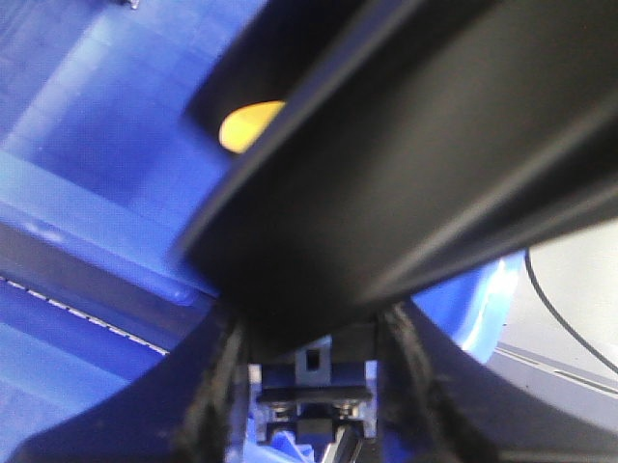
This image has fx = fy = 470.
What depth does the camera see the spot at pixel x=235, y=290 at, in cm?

10.1 cm.

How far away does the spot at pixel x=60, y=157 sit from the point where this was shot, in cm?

31.7 cm.

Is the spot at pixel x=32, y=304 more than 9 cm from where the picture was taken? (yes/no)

Yes.

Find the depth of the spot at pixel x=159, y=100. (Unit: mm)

336 mm.

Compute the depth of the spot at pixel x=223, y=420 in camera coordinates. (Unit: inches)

2.4 in.

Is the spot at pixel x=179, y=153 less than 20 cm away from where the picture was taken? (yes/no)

No.

